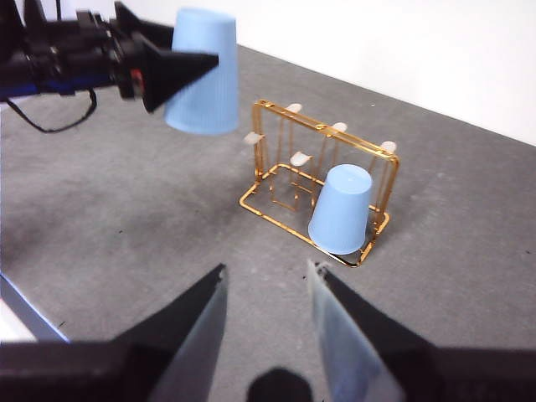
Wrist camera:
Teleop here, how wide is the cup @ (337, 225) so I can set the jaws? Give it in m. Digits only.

0.068

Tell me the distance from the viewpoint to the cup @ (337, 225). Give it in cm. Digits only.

49.0

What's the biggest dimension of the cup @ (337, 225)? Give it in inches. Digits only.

4.9

